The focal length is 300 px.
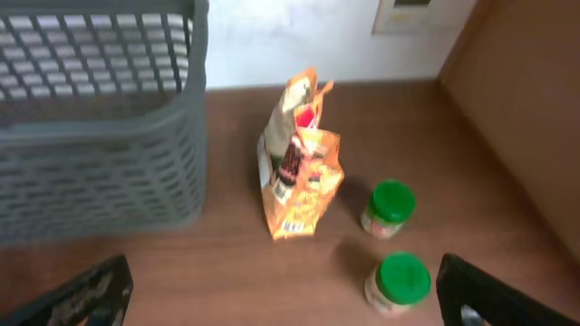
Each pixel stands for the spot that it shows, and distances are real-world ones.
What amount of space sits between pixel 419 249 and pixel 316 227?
0.17 m

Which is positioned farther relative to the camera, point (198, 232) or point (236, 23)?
point (236, 23)

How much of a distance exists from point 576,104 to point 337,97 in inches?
17.05

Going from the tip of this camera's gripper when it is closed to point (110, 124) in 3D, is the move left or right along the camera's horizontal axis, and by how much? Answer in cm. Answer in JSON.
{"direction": "left", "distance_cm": 15.1}

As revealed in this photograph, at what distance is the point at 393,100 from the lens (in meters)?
0.73

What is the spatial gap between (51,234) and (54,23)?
1.026ft

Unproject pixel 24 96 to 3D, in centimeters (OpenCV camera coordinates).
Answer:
(-46.2, -11.6, 51.2)

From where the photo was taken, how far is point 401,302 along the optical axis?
36.2cm

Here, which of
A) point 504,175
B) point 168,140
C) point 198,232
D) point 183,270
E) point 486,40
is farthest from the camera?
point 486,40

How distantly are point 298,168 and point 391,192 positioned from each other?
16.6cm

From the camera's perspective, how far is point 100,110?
1.820ft

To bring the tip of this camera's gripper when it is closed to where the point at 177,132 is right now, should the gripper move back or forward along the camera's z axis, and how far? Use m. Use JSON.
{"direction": "forward", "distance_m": 0.210}

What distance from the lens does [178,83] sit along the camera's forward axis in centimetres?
53.7

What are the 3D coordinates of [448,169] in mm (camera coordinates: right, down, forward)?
(330, 16, 601)

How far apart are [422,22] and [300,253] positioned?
56.9 centimetres

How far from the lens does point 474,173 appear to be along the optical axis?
60.0 cm

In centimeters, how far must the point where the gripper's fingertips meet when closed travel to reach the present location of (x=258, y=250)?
39.8

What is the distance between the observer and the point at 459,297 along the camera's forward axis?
8.3 cm

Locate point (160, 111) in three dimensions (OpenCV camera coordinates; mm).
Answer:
(-113, -45, 262)

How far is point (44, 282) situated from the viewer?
1.401 ft

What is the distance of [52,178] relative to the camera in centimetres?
31.0

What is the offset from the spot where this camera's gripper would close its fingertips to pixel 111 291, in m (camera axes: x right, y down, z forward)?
(-0.050, 0.002, -0.013)

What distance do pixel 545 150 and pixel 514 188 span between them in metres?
0.09

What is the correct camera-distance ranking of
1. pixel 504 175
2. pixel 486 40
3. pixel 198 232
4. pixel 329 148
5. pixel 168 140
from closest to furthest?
1. pixel 168 140
2. pixel 329 148
3. pixel 198 232
4. pixel 504 175
5. pixel 486 40

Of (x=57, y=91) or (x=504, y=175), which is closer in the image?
(x=57, y=91)

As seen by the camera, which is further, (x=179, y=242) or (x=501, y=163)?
(x=501, y=163)

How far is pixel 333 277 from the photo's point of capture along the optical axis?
17.91 inches
